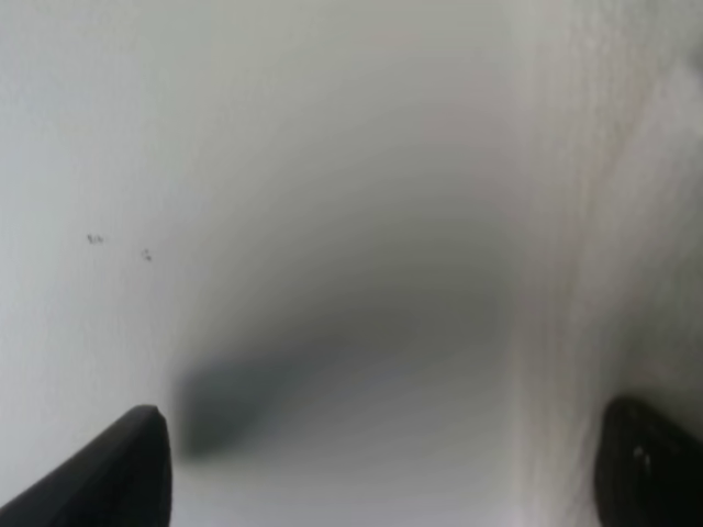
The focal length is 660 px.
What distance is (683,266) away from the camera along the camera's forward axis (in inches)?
4.53

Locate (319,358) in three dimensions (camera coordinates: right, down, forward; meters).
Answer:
(-0.008, 0.018, 0.129)

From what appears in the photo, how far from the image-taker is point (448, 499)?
0.452ft

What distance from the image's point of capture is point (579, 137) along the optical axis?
0.116 m

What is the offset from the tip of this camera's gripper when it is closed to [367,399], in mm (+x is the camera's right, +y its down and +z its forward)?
(-1, -4, 8)

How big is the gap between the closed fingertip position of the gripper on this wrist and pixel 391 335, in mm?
18

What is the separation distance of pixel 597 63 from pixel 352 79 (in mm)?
41

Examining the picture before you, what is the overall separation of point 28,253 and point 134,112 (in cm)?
3.3

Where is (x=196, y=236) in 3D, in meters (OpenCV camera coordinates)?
(-0.030, -0.006, 0.122)

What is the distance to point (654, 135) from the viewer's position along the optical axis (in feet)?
0.368

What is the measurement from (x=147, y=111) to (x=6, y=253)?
3.7cm

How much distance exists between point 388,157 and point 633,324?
0.053 meters

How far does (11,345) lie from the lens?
12.7 cm

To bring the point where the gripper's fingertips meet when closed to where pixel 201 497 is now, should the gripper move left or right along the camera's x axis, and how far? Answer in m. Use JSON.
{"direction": "left", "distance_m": 0.035}

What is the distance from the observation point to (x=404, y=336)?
128 mm

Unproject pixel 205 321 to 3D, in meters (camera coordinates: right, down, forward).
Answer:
(-0.029, 0.010, 0.127)

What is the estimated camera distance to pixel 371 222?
0.398 feet

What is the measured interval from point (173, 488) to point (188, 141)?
70 millimetres

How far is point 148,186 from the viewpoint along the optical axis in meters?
0.120

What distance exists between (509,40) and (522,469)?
8.2cm

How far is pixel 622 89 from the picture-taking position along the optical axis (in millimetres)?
113
